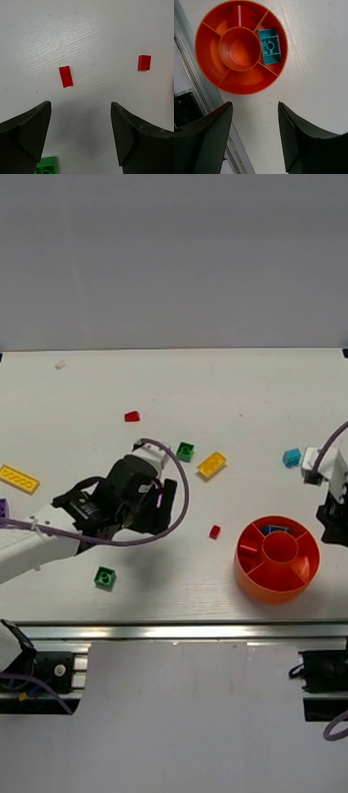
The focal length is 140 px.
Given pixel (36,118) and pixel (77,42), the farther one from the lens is pixel (77,42).
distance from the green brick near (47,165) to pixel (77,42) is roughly 197 mm
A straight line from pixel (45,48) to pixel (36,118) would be 142 mm long.
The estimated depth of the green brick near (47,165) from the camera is 216 mm.
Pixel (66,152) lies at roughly 240 mm from the camera.
